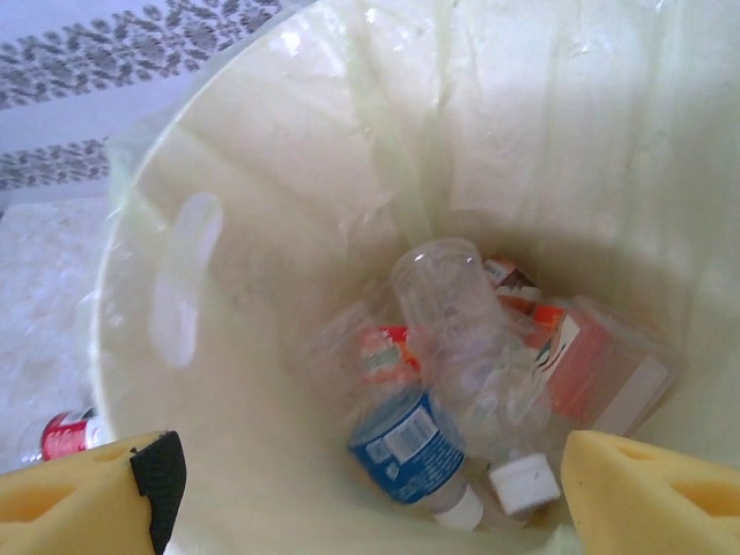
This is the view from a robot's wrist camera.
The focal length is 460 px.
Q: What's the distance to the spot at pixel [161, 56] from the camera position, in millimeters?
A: 440 mm
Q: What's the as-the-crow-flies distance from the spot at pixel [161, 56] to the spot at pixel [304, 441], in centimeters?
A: 39.6 cm
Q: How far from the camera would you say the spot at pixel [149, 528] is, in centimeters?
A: 8.1 cm
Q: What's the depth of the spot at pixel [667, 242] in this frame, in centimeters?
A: 24.1 cm
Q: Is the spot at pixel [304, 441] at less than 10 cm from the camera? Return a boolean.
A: false
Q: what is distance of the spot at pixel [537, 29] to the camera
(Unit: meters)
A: 0.213 m
